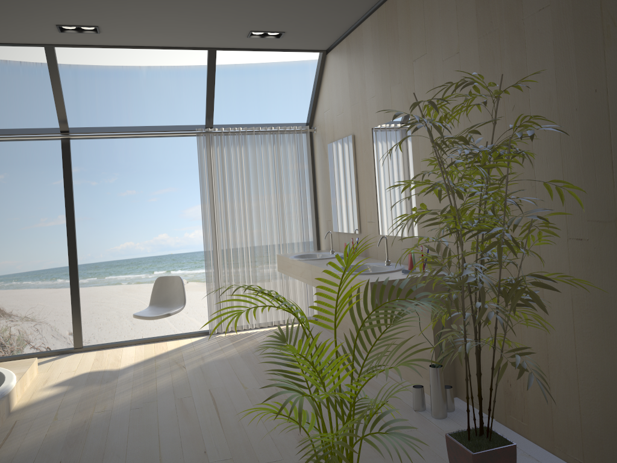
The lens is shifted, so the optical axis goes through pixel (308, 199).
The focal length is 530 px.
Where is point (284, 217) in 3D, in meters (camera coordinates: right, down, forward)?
(-0.25, 0.19, 5.58)

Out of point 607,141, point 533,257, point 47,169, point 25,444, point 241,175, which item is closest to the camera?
point 607,141

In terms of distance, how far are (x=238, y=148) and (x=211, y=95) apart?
0.61 metres

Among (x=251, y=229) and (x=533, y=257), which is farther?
(x=251, y=229)

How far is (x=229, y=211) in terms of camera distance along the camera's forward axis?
5.48 metres

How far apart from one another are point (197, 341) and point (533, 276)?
3973mm

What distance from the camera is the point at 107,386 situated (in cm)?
402

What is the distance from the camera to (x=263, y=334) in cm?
531

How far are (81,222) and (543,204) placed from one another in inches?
556

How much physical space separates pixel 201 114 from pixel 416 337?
13051 millimetres

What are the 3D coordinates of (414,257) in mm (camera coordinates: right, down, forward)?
(715, 389, 3604)

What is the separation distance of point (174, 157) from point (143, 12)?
1174 centimetres

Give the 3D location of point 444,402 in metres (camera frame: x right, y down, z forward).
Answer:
(0.77, 1.15, 3.03)

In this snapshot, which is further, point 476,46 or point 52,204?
point 52,204

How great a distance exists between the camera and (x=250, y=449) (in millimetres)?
2800

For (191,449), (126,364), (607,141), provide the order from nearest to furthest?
(607,141) → (191,449) → (126,364)

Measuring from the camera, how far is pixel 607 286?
218 centimetres

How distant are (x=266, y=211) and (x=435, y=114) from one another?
346 cm

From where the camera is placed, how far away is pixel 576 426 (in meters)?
2.39

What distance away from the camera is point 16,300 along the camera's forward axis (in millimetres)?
13737

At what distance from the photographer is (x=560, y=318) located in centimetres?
244

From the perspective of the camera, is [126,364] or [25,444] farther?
[126,364]

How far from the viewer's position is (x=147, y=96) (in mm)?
15255
